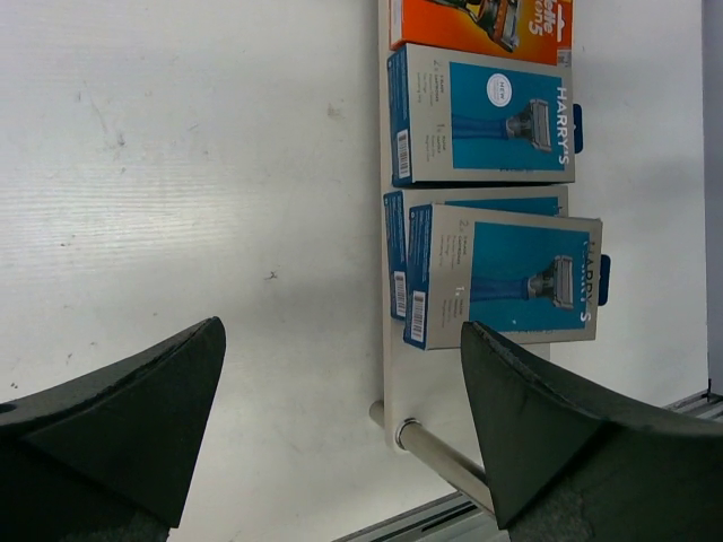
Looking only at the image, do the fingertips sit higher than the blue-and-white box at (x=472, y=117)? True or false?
False.
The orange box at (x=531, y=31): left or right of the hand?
Looks like right.
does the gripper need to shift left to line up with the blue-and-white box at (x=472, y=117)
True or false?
false
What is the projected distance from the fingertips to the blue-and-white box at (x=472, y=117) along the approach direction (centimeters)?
27.1cm along the approach axis.
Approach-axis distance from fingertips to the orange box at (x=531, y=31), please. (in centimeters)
36.8cm along the approach axis.
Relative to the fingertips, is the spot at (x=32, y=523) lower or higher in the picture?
The spot at (x=32, y=523) is lower in the picture.
